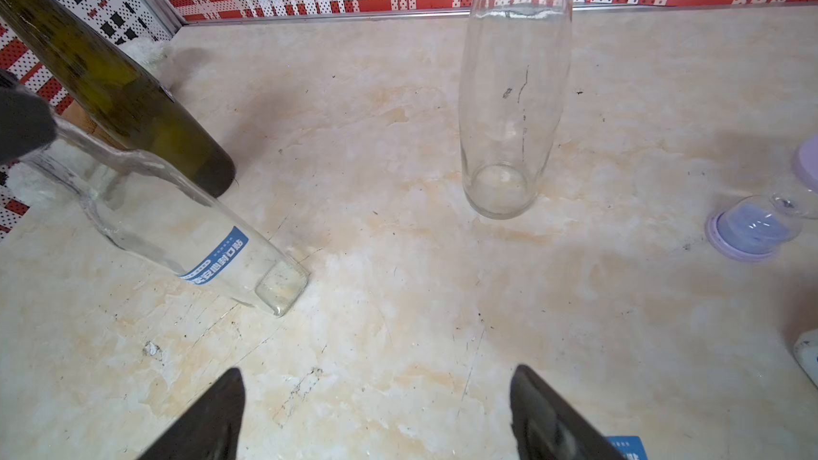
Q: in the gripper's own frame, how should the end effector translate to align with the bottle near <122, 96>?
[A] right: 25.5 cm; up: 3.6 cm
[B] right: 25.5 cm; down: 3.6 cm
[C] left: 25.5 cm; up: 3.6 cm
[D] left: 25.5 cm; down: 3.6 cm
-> C
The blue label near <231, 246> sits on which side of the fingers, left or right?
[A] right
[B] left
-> B
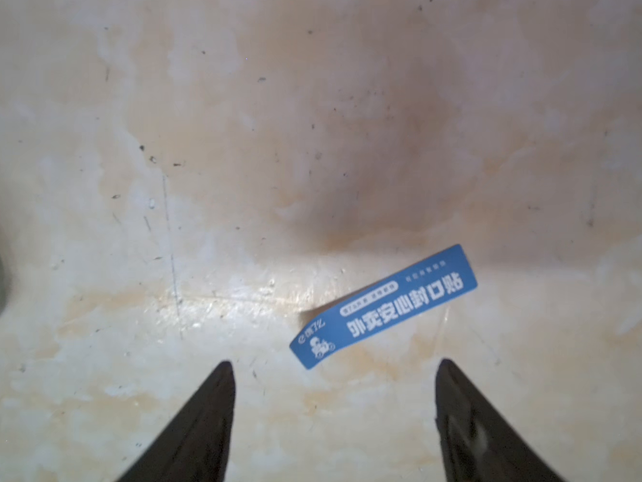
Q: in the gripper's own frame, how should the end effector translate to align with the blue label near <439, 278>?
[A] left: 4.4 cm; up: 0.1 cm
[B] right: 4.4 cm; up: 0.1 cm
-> B
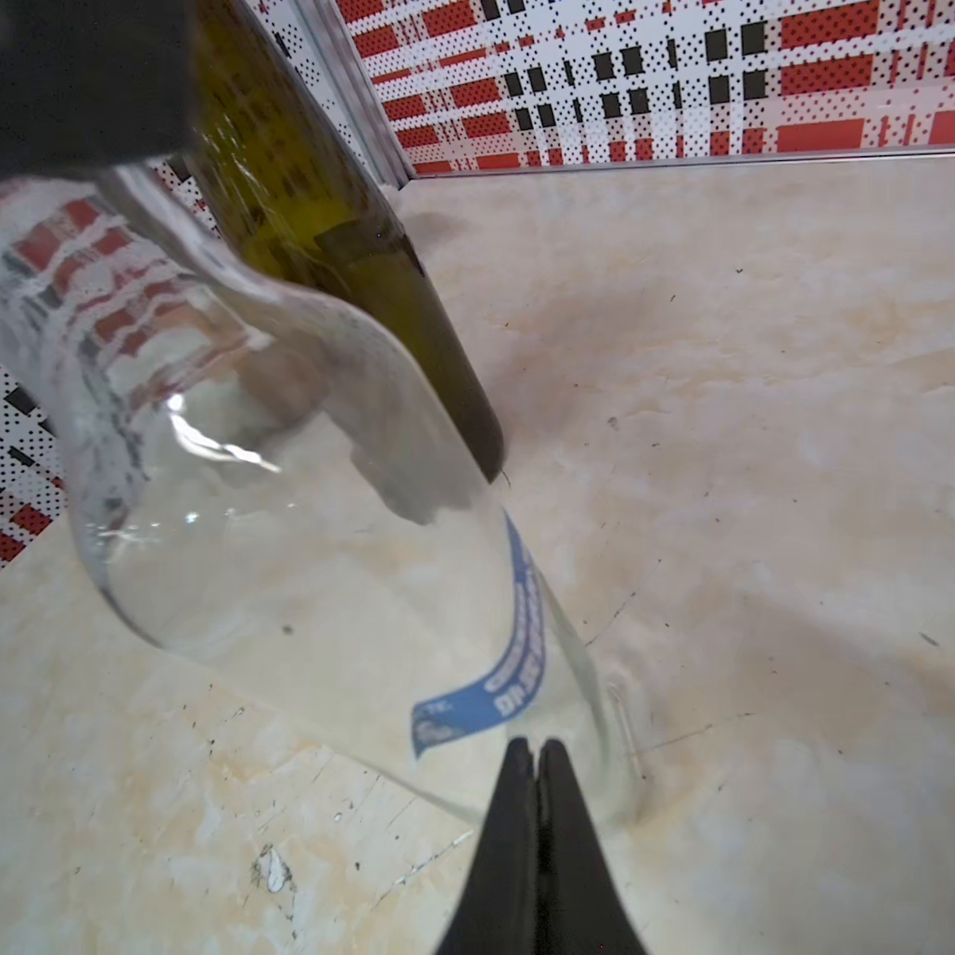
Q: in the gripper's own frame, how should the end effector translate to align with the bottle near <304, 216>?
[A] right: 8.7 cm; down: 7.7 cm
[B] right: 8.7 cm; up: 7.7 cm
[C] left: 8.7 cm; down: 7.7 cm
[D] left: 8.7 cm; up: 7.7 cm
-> D
